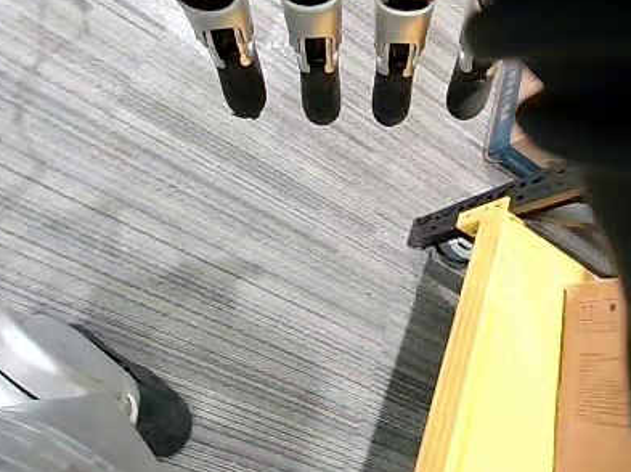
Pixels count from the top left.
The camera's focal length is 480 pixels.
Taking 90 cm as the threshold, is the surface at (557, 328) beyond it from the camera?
No

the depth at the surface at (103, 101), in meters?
0.602

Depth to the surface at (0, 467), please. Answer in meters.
0.155

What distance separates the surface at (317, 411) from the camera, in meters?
0.644

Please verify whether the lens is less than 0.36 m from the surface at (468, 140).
No

